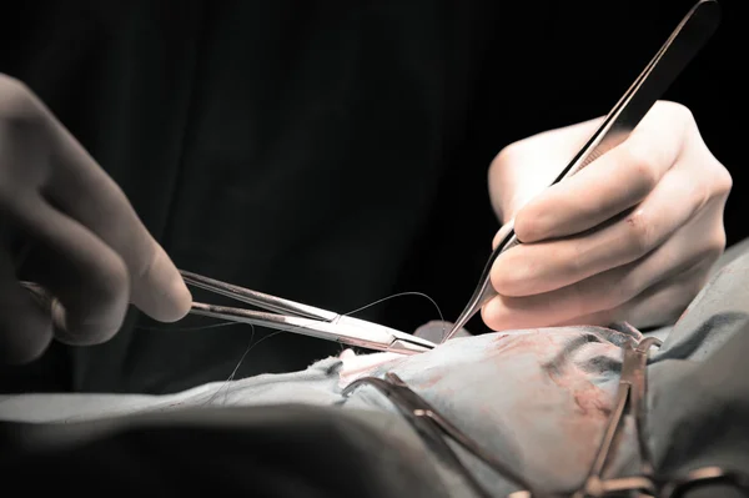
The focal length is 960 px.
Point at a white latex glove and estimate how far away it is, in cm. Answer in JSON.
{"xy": [607, 226], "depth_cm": 32.9}
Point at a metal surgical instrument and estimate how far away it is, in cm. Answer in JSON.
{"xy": [302, 320], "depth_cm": 31.2}
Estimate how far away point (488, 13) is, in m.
0.427
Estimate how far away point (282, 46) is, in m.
0.365
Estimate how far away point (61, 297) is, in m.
0.232
